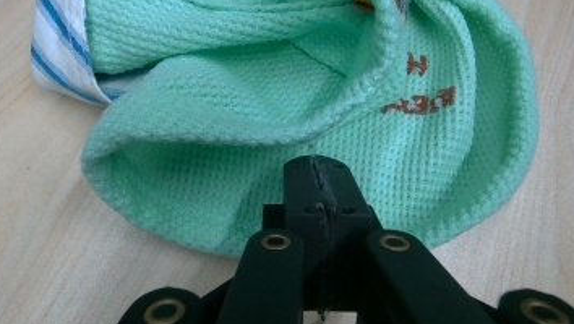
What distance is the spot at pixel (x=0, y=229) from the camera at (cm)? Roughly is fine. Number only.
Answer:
11
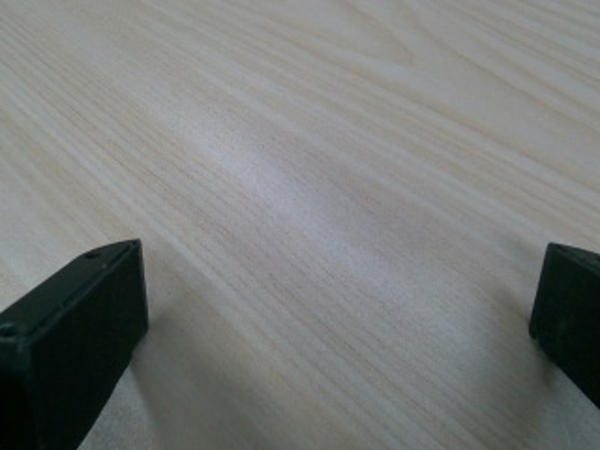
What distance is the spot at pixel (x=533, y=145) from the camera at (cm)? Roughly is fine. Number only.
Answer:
12
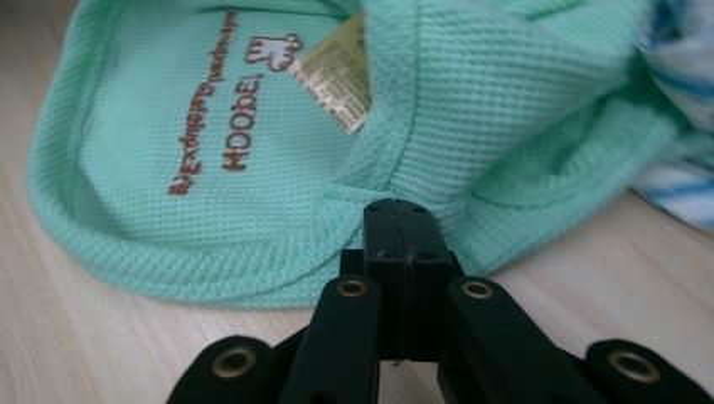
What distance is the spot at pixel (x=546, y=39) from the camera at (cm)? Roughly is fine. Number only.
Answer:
7
